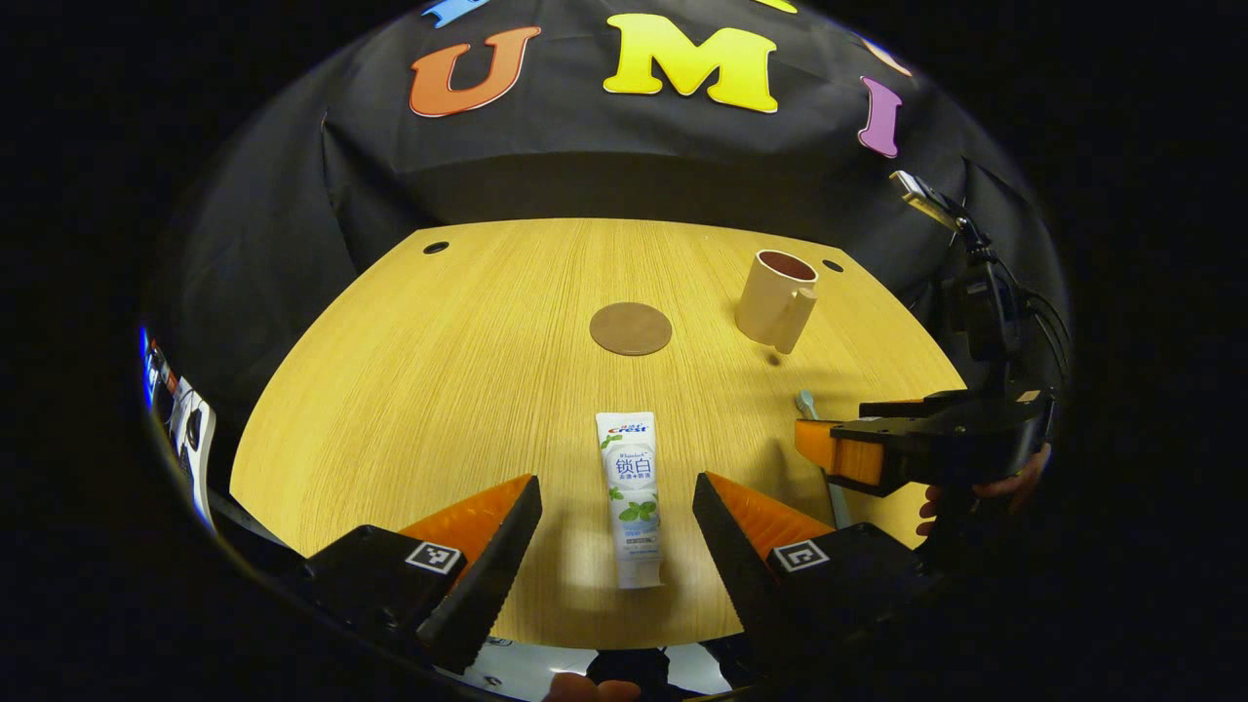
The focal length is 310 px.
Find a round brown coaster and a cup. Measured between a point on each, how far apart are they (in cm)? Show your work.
Round brown coaster: at (630, 328), depth ≈ 34.5 cm
Cup: at (777, 295), depth ≈ 29.7 cm
Difference across the image ≈ 16.1 cm
Depth difference = 34.5 - 29.7 = 4.8 cm
Straight-line distance = sqrt(difference across the image^2 + depth difference^2) = sqrt(16.1^2 + 4.8^2) = 16.8 cm
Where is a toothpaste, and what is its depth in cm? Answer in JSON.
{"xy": [639, 539], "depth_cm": 16.7}
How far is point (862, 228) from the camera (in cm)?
58.0
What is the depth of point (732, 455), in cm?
23.9
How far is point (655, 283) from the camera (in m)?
0.420
